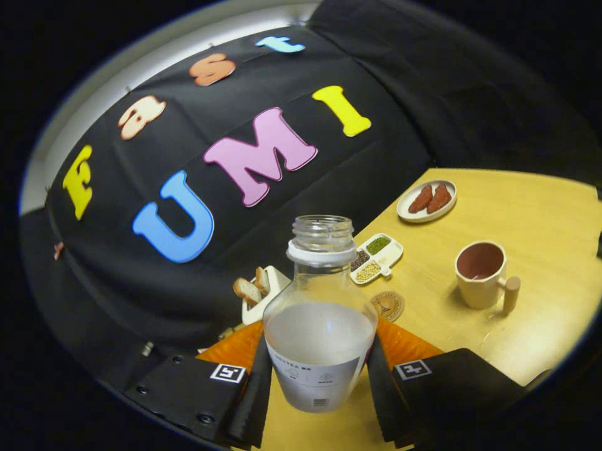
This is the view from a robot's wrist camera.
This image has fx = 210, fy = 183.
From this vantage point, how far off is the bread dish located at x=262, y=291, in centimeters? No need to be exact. About 43 cm
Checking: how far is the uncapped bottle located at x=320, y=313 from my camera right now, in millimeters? About 87 mm
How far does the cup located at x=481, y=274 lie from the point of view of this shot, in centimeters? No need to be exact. About 24 cm
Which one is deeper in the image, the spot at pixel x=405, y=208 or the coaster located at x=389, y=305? The spot at pixel x=405, y=208
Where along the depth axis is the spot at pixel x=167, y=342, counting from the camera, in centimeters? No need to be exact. About 65 cm
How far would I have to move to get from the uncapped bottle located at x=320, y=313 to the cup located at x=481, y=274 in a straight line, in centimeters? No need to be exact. About 34 cm
